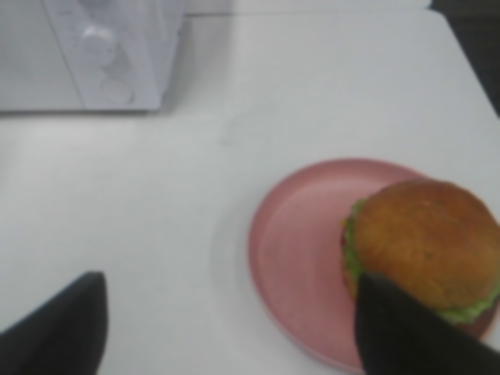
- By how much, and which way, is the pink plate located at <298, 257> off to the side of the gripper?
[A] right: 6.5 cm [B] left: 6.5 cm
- [A] right: 6.5 cm
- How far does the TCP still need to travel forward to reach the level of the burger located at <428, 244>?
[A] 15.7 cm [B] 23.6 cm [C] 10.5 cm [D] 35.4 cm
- [A] 15.7 cm
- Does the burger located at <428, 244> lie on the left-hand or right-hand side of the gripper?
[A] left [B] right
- [B] right
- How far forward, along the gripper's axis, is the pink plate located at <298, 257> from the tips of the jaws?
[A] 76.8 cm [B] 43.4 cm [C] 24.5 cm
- [C] 24.5 cm
